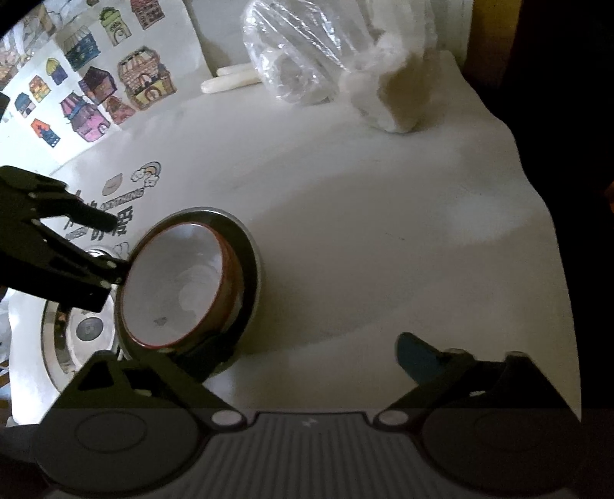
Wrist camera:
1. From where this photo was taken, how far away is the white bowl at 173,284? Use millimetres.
193 mm.
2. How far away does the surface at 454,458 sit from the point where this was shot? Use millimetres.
39 mm.
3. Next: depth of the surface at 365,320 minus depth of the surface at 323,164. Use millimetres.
-57 mm.
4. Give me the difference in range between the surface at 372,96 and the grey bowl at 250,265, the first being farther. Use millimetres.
36 mm.
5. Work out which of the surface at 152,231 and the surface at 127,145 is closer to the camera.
The surface at 152,231.
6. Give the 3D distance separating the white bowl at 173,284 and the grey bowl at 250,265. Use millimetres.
67 mm.
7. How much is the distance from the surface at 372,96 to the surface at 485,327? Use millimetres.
209 mm.
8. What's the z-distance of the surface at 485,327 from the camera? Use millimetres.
183 mm.
